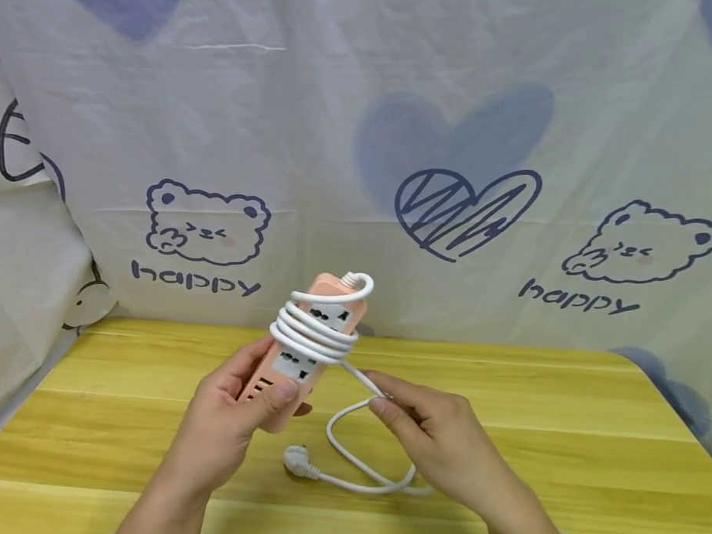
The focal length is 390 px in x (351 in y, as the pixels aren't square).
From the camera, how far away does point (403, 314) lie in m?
0.697

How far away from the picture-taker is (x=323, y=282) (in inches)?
12.40

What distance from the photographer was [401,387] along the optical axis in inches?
14.36

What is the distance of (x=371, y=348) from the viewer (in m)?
0.717

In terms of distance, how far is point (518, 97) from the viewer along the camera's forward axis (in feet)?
1.420

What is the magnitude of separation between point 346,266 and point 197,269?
0.239m

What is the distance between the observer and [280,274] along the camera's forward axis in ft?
2.030

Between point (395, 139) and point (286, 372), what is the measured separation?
311 millimetres

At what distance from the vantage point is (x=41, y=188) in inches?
18.65

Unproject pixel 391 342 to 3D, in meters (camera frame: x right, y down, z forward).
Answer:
(0.064, 0.155, 0.732)

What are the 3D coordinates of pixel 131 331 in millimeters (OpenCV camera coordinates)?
(-411, 132, 675)

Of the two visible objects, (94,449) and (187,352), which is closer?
(94,449)

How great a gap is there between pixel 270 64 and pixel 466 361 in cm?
59.2

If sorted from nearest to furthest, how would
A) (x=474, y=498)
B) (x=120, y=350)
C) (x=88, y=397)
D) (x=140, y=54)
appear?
1. (x=474, y=498)
2. (x=140, y=54)
3. (x=88, y=397)
4. (x=120, y=350)

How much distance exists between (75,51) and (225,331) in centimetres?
50.0

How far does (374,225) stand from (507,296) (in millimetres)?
275

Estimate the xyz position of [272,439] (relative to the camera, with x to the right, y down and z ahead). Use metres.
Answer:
(-0.123, 0.280, 0.562)

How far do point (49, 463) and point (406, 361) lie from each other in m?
0.540

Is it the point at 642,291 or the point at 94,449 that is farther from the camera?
the point at 642,291

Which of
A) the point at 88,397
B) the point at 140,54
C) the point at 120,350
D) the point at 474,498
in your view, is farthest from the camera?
the point at 120,350

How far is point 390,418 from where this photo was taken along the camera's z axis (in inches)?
14.15

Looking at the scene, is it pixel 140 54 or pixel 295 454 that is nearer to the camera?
pixel 140 54

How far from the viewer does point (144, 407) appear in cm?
55.8
